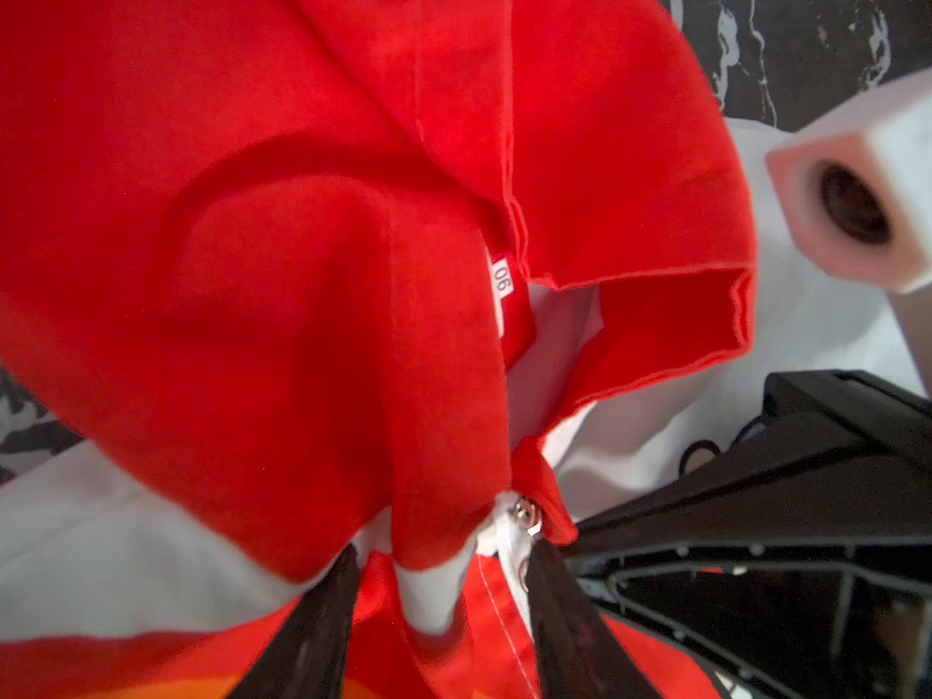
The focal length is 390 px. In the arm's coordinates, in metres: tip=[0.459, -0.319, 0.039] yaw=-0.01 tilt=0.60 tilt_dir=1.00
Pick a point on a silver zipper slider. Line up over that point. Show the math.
Silver zipper slider: at (526, 514)
Going straight down, the gripper lands at: (450, 563)
Gap right in the image ≈ 0.016 m
Gap up in the image ≈ 0.012 m
Image right, in the arm's axes = (cos(yaw), sin(yaw)) = (cos(-0.01), sin(-0.01)) = (1.000, -0.010)
Image up, in the arm's axes = (-sin(yaw), cos(yaw)) = (0.010, 1.000)
Move = gap right × image right + gap up × image up = 0.016 × (1.000, -0.010) + 0.012 × (0.010, 1.000) = (0.016, 0.012) m
Goal = tip + move = (0.459, -0.319) + (0.016, 0.012) = (0.475, -0.307) m
Length of the move = √(0.016² + 0.012²) = 0.02000 m
Lined up before moving (within 0.02 m)? 0.02000 ≥ 0.02, so no
